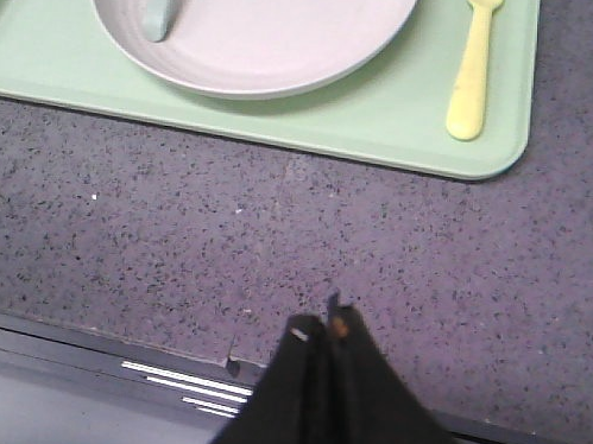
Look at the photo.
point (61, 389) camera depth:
123 cm
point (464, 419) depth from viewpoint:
29 cm
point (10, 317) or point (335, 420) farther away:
point (10, 317)
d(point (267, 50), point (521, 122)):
17 cm
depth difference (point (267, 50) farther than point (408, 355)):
9 cm
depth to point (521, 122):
35 cm
